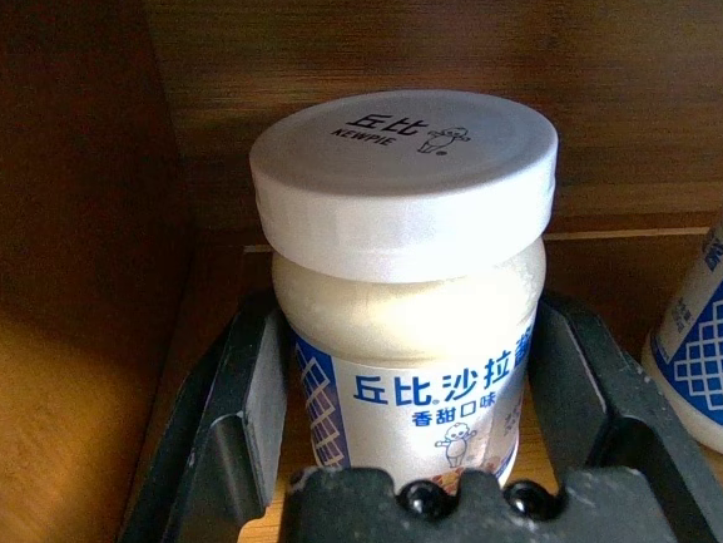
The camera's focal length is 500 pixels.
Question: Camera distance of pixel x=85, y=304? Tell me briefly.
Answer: 12.4 centimetres, roughly.

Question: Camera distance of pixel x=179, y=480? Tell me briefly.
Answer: 6.4 centimetres, roughly.

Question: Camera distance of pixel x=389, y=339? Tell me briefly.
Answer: 7.3 centimetres, roughly.

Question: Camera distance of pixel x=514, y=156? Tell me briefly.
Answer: 7.1 centimetres, roughly.

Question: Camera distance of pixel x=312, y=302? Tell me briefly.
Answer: 7.7 centimetres, roughly.

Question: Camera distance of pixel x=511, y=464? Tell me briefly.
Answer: 11.7 centimetres, roughly.

